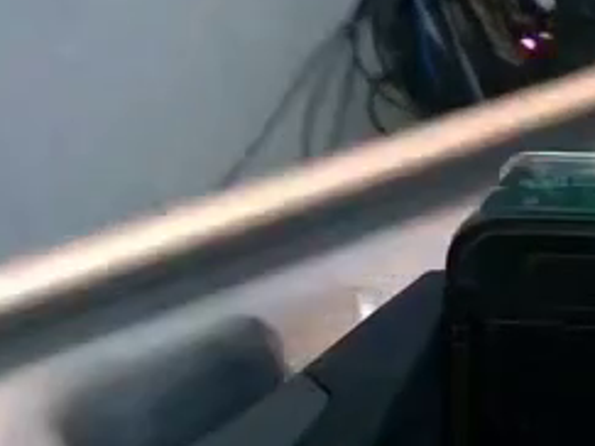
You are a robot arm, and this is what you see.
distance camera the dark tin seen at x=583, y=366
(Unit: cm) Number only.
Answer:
7.8
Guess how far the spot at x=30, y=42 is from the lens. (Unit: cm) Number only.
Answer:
119.8
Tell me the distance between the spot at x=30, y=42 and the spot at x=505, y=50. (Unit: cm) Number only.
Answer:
68.0
